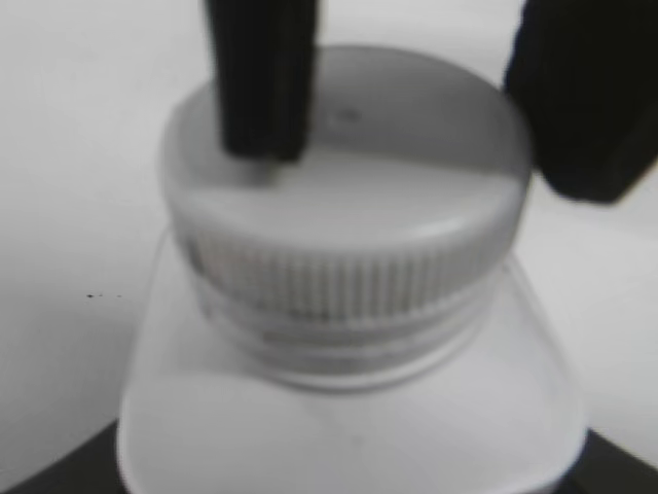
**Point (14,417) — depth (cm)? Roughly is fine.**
13cm

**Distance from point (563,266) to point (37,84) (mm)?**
233mm

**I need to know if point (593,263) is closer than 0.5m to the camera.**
yes

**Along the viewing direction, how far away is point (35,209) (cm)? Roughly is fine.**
18cm

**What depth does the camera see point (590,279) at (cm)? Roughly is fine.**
20cm

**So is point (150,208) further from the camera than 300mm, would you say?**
no

